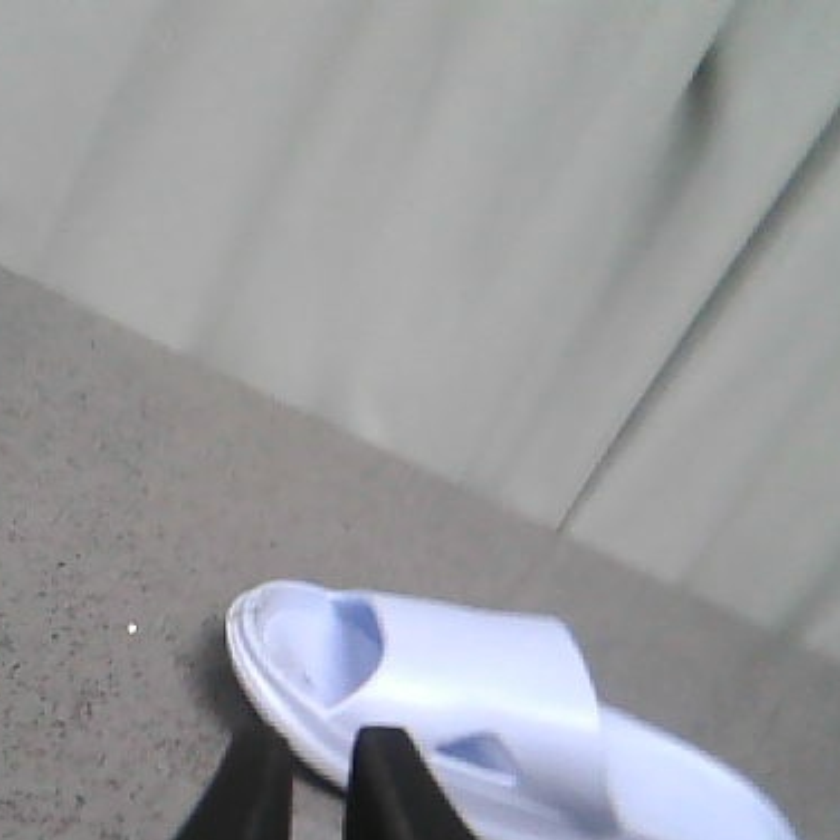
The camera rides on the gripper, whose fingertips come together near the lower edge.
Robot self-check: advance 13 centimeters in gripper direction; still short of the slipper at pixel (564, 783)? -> Yes
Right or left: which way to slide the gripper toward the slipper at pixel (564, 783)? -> Right
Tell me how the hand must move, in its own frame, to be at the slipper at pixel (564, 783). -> 8.2 centimeters right; 14.5 centimeters down; 20.9 centimeters forward
